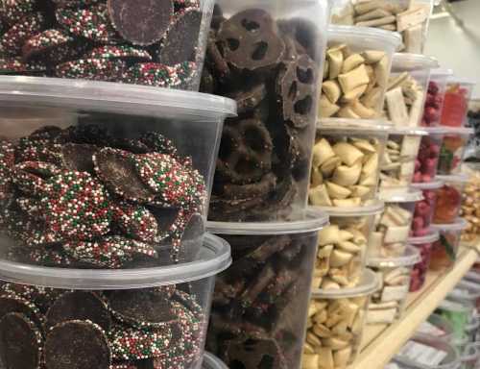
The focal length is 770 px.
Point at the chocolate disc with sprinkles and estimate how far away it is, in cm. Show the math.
Location: (79, 309)
Edges: (48, 309), (108, 309)
Span in the image = 108 - 48 = 60 px
True span ≈ 3.7 cm
Distance from the camera = focal length · true span / span in the image = 770 · 3.7 / 60 = 47.5 cm
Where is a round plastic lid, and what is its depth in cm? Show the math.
Location: (274, 228)
Edges: (208, 231), (327, 220)
Span in the image = √((327 - 208)² + (231 - 220)²) = 120 px
True span ≈ 9.6 cm
Distance from the camera = focal length · true span / span in the image = 770 · 9.6 / 120 = 61.6 cm
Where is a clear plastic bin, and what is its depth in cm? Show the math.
Location: (356, 72)
Edges: (344, 117), (369, 28)
Span in the image = √((369 - 344)² + (117 - 28)²) = 92 px
True span ≈ 8.4 cm
Distance from the camera = focal length · true span / span in the image = 770 · 8.4 / 92 = 70.3 cm
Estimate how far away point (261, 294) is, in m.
0.612
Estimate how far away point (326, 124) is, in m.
0.692
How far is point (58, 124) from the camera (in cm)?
49.4
